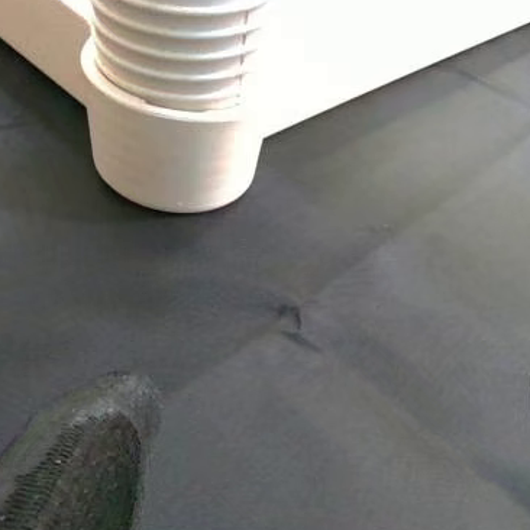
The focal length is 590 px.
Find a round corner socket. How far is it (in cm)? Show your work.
Location: (177, 161)
Opposite edges: (87, 110), (251, 181)
Size in the image = √((251 − 87)² + (181 − 110)²) = 179 px
Real size ≈ 6.1 cm
Depth = focal length × real size / size in the image = 590 × 6.1 / 179 = 20.1 cm
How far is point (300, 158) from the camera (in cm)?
25.7
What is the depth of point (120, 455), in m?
0.079
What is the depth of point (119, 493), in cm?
7.8
